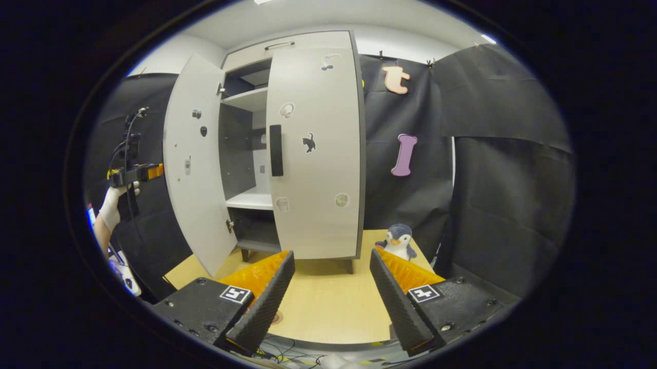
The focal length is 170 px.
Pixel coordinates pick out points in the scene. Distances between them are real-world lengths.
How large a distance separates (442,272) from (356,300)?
77.3 centimetres

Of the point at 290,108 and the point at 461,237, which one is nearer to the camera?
the point at 290,108

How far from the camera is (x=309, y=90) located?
368mm

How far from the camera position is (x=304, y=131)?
1.304 ft

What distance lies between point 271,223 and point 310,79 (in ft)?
2.400

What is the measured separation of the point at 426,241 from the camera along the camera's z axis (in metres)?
0.976

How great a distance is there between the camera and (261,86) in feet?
2.002

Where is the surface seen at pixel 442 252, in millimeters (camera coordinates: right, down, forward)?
(768, 491, 835)

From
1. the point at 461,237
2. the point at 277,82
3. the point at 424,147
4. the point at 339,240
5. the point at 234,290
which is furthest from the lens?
the point at 424,147

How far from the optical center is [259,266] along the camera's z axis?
10.9 cm

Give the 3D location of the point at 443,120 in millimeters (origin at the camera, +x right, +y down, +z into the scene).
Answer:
(706, -480, 749)

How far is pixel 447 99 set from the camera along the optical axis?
655 millimetres

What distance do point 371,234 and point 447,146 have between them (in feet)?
2.577

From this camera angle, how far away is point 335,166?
0.426m

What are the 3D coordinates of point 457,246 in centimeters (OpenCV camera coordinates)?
(73.3, 37.6, 67.1)

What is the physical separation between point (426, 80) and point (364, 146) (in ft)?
3.102

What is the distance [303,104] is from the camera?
37.8 centimetres

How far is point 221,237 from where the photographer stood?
48.9 centimetres

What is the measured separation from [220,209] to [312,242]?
0.358m

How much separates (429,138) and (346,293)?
100.9 centimetres

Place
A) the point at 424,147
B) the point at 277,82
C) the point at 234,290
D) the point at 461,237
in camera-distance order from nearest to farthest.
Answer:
the point at 234,290
the point at 277,82
the point at 461,237
the point at 424,147

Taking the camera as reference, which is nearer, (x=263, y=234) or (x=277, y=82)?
(x=277, y=82)
